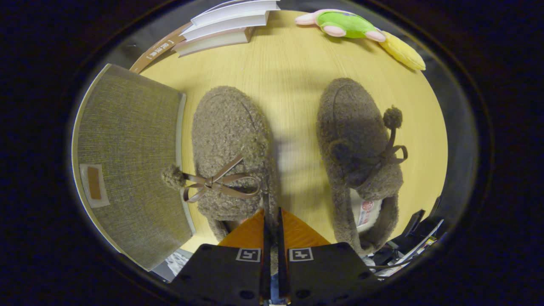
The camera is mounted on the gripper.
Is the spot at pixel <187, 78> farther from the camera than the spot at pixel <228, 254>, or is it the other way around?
The spot at pixel <187, 78>, it's more distant.

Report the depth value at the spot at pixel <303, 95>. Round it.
The camera is 6 in from the spot at pixel <303, 95>.

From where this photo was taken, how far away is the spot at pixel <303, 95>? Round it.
Maybe 6 in.

